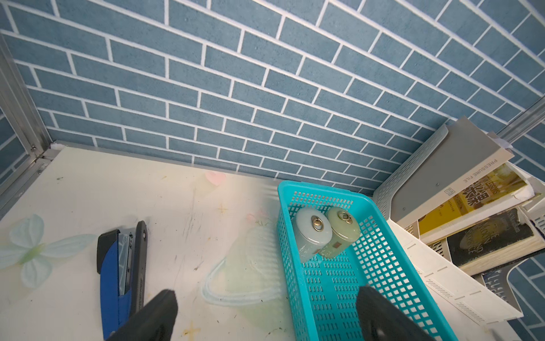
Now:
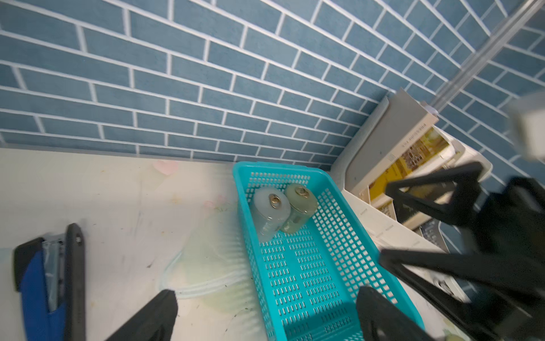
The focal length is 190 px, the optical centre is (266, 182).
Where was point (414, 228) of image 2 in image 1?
[473, 274]
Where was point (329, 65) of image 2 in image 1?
[383, 91]
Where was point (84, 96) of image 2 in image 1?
[160, 113]
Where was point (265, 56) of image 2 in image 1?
[318, 83]
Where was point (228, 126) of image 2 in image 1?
[275, 145]
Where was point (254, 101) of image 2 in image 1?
[302, 122]
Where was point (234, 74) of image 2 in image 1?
[287, 98]
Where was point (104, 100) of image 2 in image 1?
[174, 116]
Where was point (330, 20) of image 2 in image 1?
[389, 50]
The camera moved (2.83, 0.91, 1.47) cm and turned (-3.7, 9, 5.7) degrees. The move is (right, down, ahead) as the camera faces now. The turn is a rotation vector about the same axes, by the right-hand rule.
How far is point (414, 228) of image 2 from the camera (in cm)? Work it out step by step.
Match in image 1: (473, 274)
Lens distortion: small, but non-square pixels can throw off triangulation
Estimated depth ≈ 53.0 cm
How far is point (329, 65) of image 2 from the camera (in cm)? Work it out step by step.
Match in image 1: (383, 91)
Lens distortion: small, but non-square pixels can throw off triangulation
Estimated depth ≈ 45.4 cm
